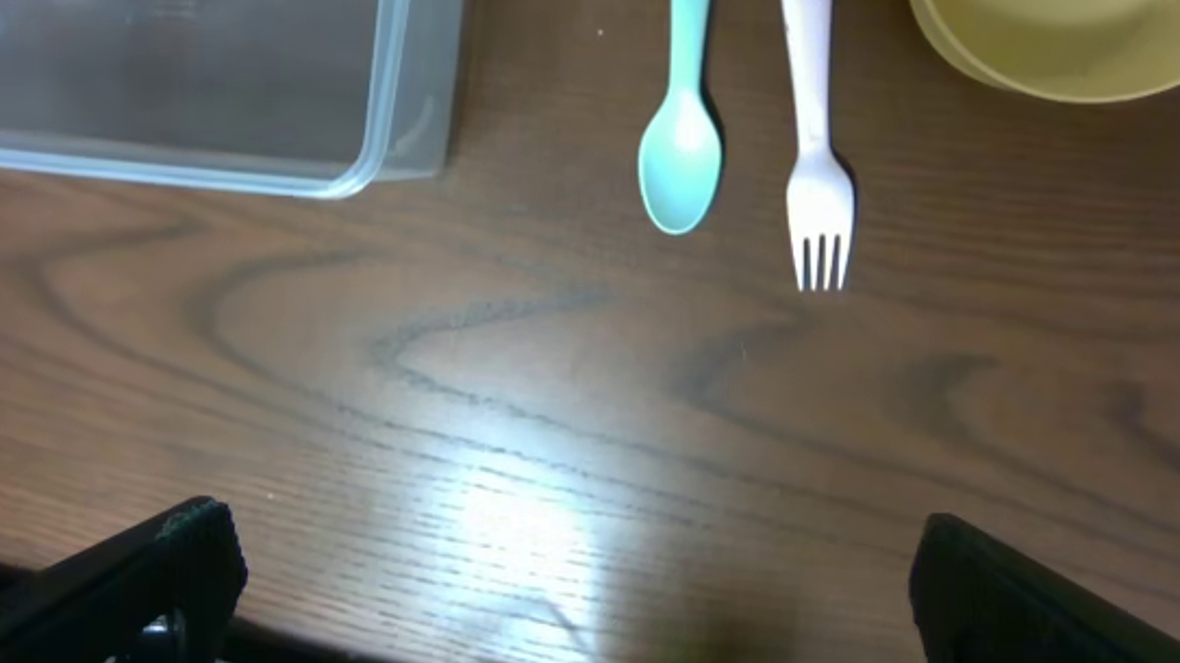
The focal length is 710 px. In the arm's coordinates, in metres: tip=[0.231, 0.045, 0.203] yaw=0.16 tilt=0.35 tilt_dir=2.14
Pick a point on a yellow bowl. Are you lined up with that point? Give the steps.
Yellow bowl: at (1081, 7)
Where the gripper would land: (638, 335)
Error right in the picture ~ 0.164 m
Error up in the picture ~ 0.131 m
Picture right, in the arm's axes = (cos(yaw), sin(yaw)) = (cos(0.16), sin(0.16)) = (0.987, 0.159)
Picture up, in the arm's axes = (-sin(yaw), cos(yaw)) = (-0.159, 0.987)
Move = error right * picture right + error up * picture up = 0.164 * (0.987, 0.159) + 0.131 * (-0.159, 0.987) = (0.141, 0.155) m
Target = tip + move = (0.231, 0.045) + (0.141, 0.155) = (0.372, 0.200) m
Distance to move = sqrt(0.141**2 + 0.155**2) = 0.210 m
Lined up (within 0.02 m)? 0.210 >= 0.02, so no
